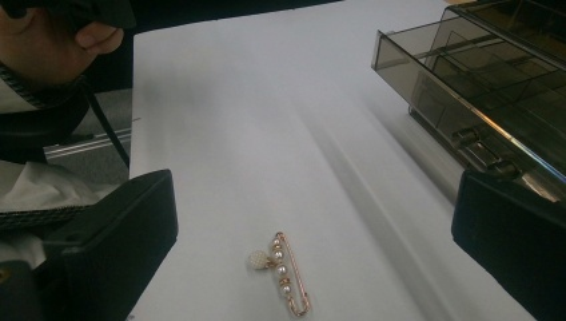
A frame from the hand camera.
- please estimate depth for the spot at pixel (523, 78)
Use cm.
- 18.8cm or so.
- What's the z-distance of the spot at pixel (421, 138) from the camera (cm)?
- Somewhere near 27.5cm.
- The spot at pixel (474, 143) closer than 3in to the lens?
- no
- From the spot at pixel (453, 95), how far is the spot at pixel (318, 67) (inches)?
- About 8.7in, straight-line.
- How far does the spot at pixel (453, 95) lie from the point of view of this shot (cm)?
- Depth: 16.2cm.
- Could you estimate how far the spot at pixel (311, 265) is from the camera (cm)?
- Close to 19.7cm.
